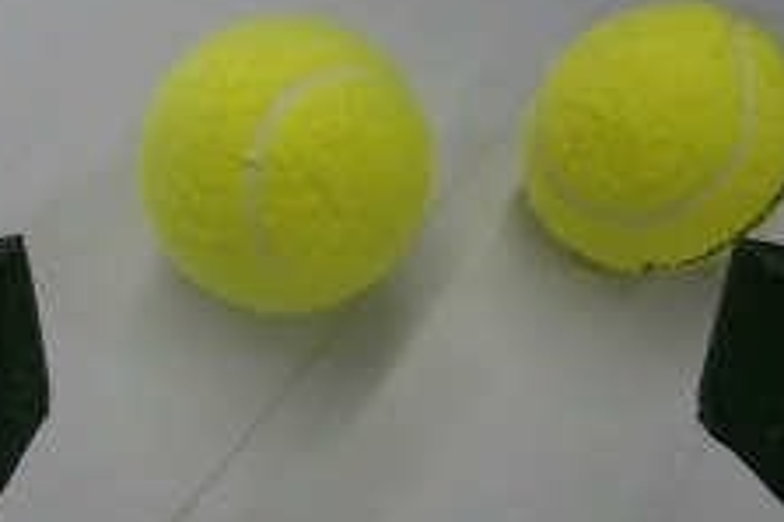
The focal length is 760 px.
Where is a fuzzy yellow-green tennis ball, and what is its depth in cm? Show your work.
Position in the image: (666, 120)
Edge pixels: (545, 84), (781, 191)
Span in pixels = sqrt((781 - 545)^2 + (191 - 84)^2) = 259 px
Actual span ≈ 5.9 cm
Depth = focal length * actual span / span in pixels = 760 * 5.9 / 259 = 17.3 cm
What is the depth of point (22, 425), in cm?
9.1
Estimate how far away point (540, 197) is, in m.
0.195
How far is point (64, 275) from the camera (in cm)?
19.5
